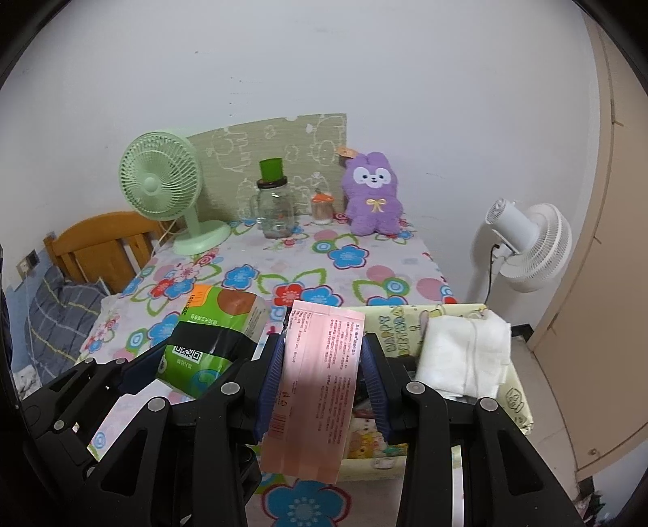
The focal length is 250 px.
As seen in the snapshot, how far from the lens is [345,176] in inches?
22.54

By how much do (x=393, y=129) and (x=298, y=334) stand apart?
62.5 centimetres

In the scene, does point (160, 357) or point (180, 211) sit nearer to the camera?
point (160, 357)

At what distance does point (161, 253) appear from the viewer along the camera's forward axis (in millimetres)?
592

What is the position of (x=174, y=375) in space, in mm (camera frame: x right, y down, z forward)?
(-86, 57, 119)

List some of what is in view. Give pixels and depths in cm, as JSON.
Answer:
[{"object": "white floor fan", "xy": [527, 243], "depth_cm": 51.0}, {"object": "flat pink packet", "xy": [320, 385], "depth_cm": 10.9}, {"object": "yellow-green fabric basket", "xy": [516, 401], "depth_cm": 14.4}, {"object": "folded white cloth", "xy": [466, 356], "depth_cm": 19.1}, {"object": "green lid", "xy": [271, 170], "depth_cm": 50.2}, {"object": "purple plush rabbit", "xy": [373, 193], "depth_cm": 53.7}]

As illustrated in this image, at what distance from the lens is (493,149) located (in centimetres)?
54.2

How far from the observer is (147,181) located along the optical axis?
1.299 feet

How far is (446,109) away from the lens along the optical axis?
49.7 cm

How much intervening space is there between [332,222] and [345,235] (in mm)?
86

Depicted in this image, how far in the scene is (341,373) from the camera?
0.112 meters

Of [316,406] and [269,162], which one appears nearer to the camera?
[316,406]

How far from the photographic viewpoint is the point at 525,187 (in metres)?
0.594

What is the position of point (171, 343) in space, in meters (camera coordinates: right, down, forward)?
(-0.091, 0.040, 0.127)

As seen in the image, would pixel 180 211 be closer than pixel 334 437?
No

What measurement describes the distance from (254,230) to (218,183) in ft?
0.618

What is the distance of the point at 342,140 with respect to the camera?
57.4 cm

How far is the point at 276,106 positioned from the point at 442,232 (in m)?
0.610
